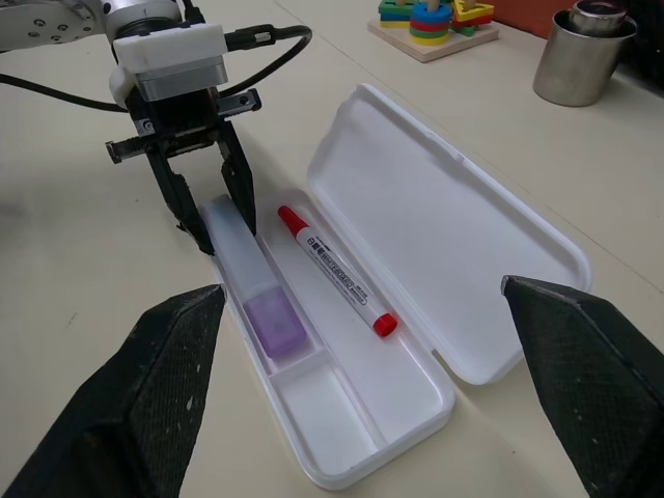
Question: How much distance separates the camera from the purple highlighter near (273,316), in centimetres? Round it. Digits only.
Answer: 25

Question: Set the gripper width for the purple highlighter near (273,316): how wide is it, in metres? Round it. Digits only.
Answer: 0.03

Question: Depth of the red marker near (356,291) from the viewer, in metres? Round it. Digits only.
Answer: 0.26

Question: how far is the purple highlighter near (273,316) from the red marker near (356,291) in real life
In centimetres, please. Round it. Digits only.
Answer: 5

